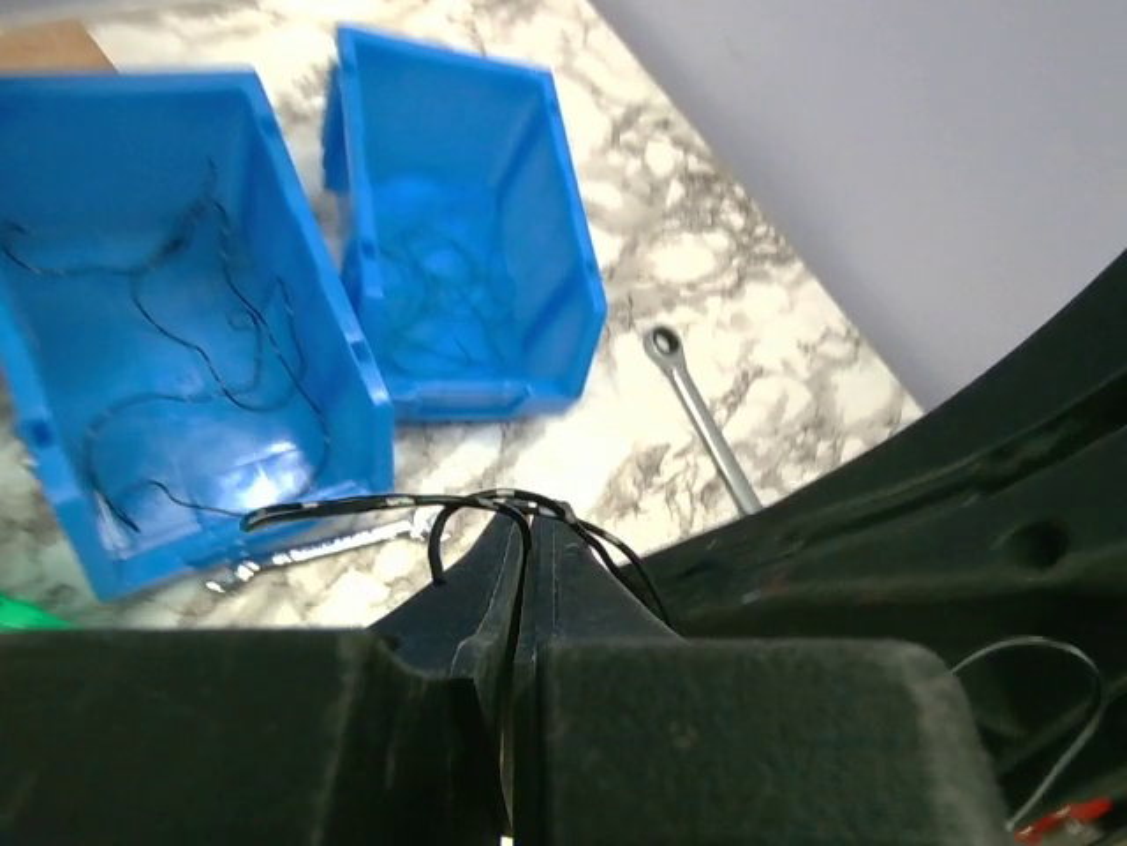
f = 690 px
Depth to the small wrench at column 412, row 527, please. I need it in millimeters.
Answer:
That's 448 millimeters.
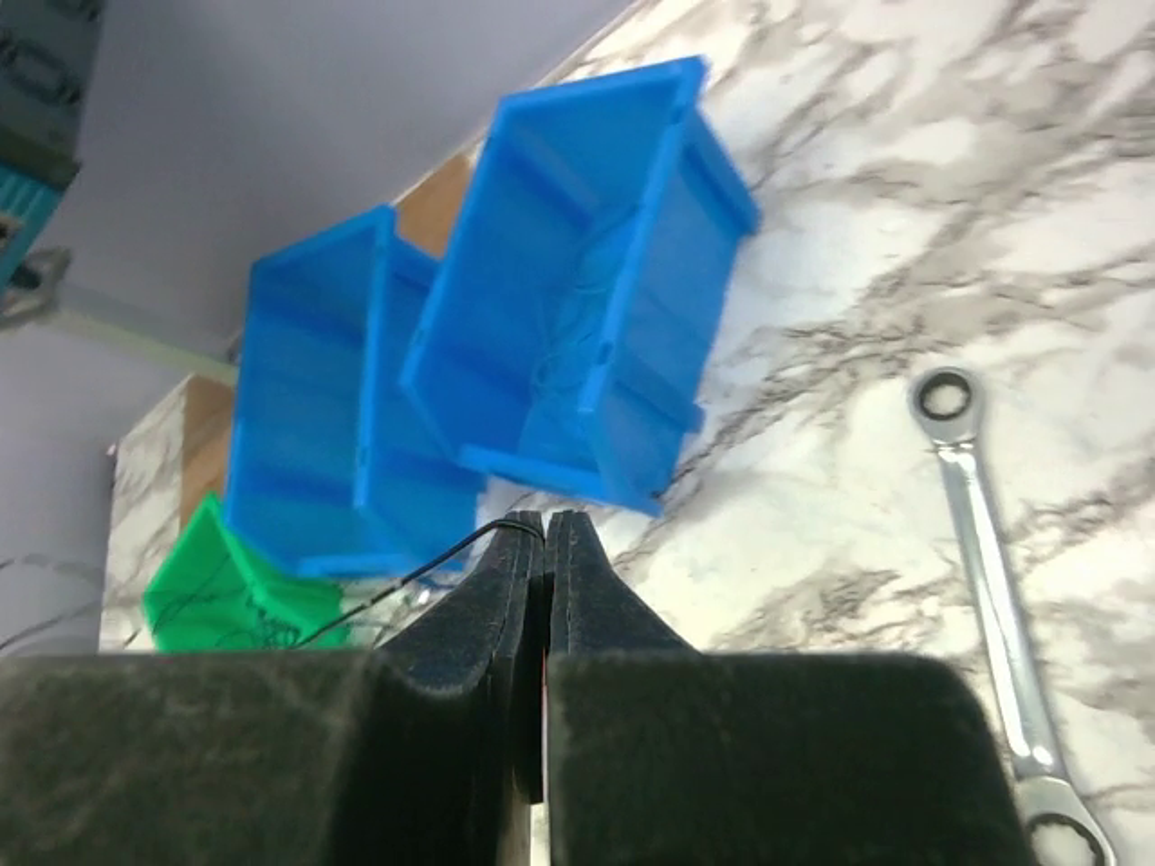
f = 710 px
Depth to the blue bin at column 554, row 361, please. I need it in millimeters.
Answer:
That's 512 millimeters.
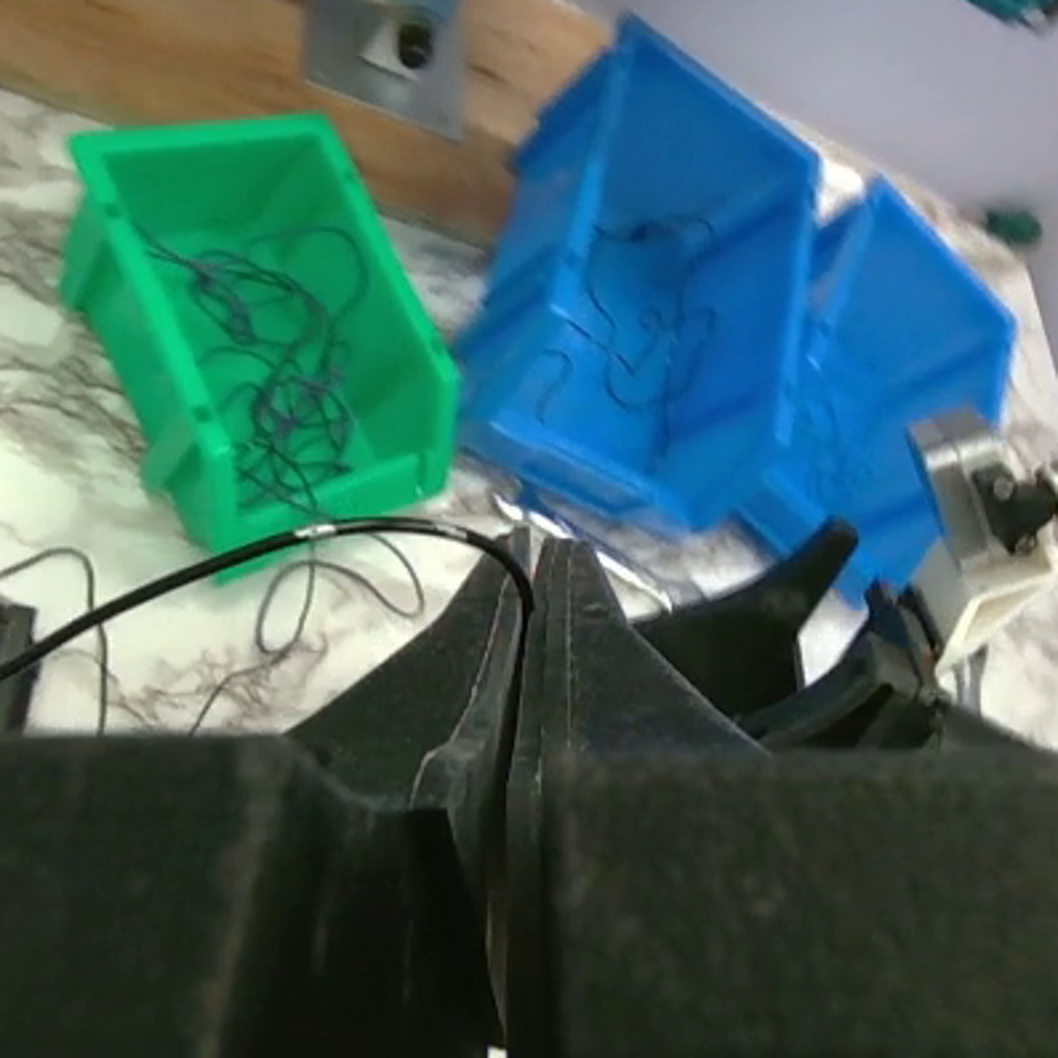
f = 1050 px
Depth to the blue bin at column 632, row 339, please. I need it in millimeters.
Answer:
That's 640 millimeters.
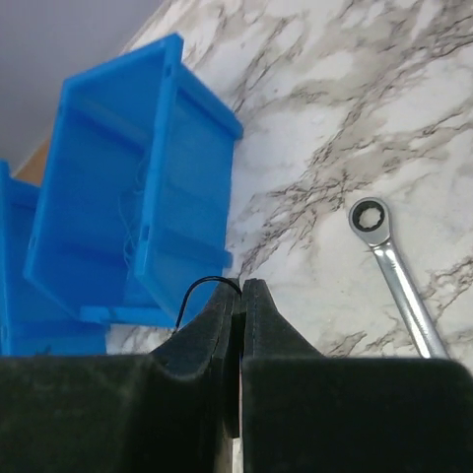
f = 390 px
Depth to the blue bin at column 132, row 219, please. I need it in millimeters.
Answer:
That's 443 millimeters.
